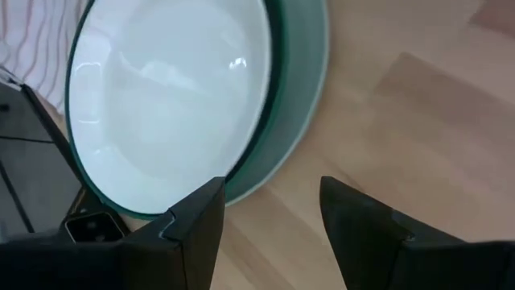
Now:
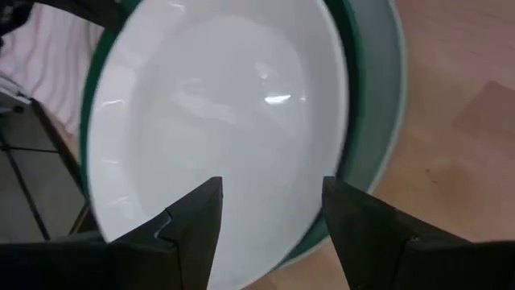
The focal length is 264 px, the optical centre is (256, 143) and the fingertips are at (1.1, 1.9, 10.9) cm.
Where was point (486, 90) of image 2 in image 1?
[400, 60]
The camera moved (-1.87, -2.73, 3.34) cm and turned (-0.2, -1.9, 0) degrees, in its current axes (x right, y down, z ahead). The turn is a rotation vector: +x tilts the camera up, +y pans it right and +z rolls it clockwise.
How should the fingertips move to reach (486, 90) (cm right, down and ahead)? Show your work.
In image 1: (400, 60)
Lens distortion: small
With the camera's turn undone = (400, 60) rotated by (0.2, 1.9, 0) degrees = (412, 57)
Disparity in x = 412 − 486 = -74 px
Pixels from centre = 412 − 256 = 156 px
Depth = (focal length × move right − pixels from centre × move ahead) ÷ disparity = (264 × (-1.87) − 156 × 3.34) ÷ (-74) = (-493.68 − 521.04) ÷ (-74) = -1014.72 ÷ (-74) = 13.7 cm
Right of the camera ≈ 12.1 cm
Down from the camera ≈ -2.8 cm
From the fingertips = (right, down, depth) − fingertips = (12.1, -2.8, 13.7) − (1.1, 1.9, 10.9) = (11.0, -4.7, 2.8) cm
Between the fingers? no
